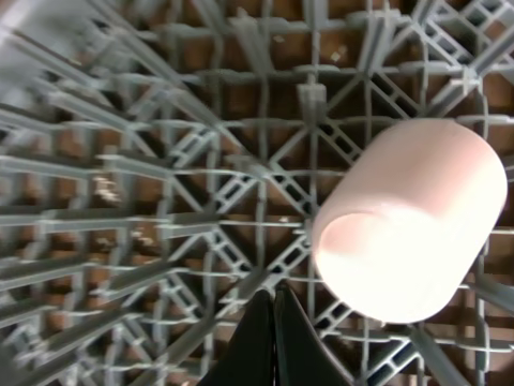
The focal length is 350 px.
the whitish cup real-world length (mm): 105
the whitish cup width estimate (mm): 68
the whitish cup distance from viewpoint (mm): 143
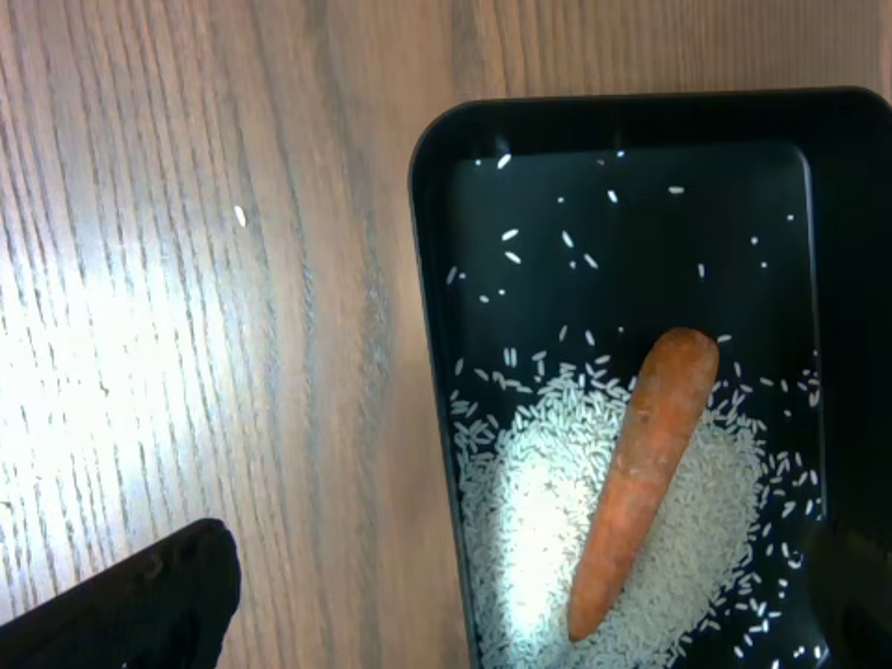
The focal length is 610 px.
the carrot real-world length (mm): 126
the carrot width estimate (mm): 21
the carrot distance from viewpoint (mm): 227
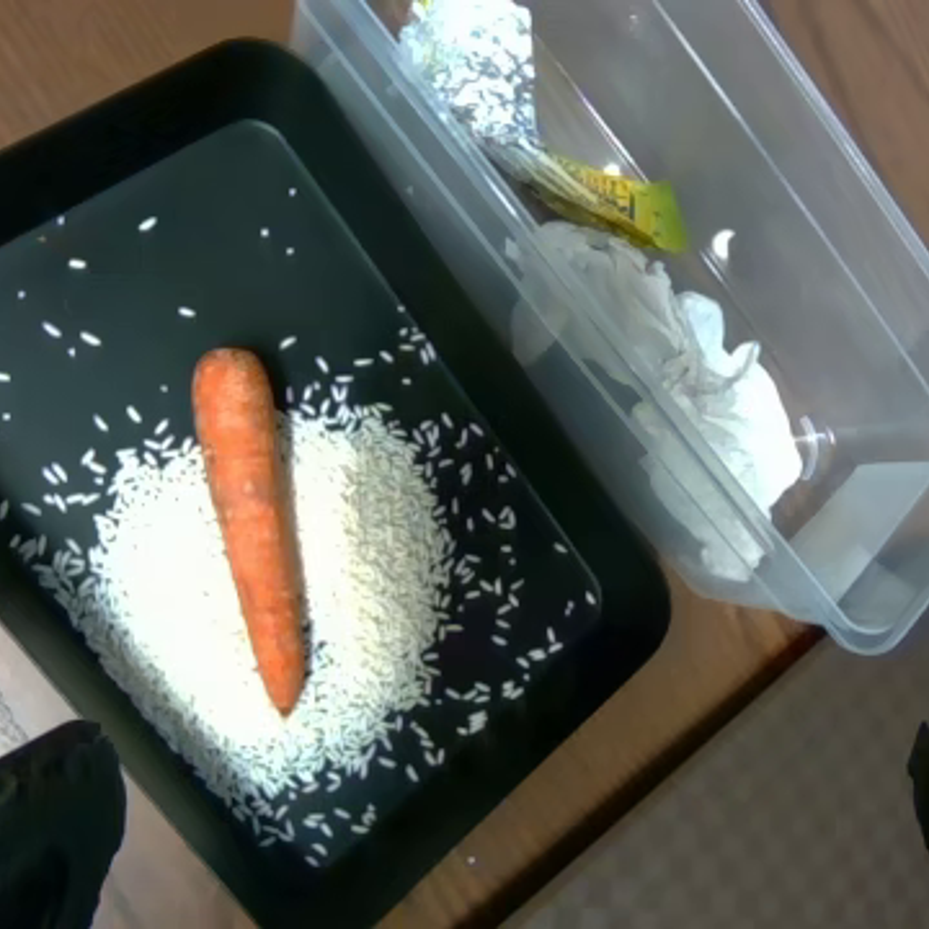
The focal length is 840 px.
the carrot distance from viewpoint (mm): 291
